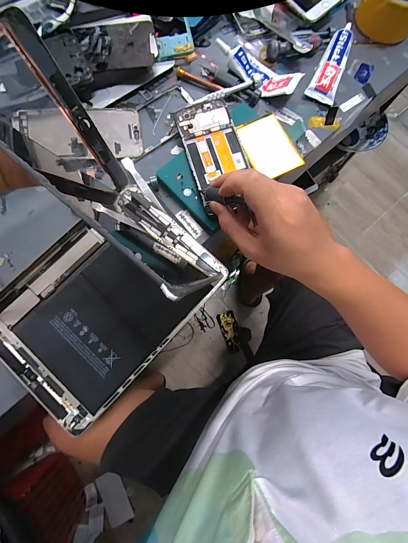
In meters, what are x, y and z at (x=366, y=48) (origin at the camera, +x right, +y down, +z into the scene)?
(0.266, -0.365, 0.413)

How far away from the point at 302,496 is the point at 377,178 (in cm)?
137.2

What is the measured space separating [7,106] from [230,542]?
513 mm

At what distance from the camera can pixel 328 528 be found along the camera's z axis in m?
0.164

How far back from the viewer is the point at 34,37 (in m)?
0.181

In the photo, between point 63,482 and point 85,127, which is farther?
point 63,482

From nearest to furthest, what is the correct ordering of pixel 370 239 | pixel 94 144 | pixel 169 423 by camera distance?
pixel 94 144
pixel 169 423
pixel 370 239

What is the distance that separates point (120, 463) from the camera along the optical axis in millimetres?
436

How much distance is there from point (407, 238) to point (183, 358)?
3.583 ft

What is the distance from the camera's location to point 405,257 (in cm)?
109.5

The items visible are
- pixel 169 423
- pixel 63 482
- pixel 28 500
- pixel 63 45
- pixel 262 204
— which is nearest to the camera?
pixel 262 204

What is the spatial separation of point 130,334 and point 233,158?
9.99 inches

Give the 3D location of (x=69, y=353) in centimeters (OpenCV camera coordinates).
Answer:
(-14.7, 8.9, 27.6)

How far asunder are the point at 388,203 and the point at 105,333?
134.9 centimetres

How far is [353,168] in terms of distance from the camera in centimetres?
116.1

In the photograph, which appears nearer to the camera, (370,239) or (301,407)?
(301,407)

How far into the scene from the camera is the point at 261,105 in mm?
376

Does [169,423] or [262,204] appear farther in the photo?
[169,423]

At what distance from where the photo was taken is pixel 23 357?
0.882 ft

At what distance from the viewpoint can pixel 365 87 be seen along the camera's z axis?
1.277ft

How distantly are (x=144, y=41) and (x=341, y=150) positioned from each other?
2.252 ft

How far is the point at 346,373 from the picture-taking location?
0.472 meters

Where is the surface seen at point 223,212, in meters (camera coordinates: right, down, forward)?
(0.021, -0.066, 0.278)
